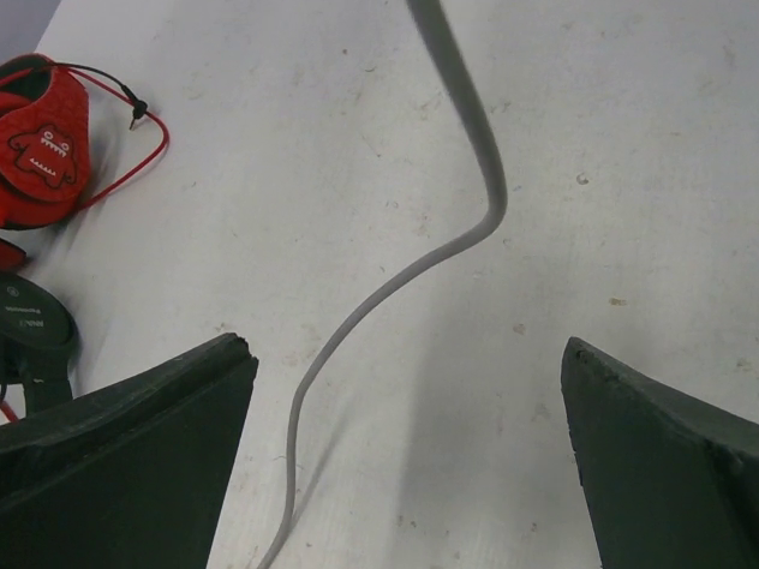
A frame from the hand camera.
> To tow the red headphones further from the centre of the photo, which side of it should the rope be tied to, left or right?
Left.
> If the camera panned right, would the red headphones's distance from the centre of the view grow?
Yes.
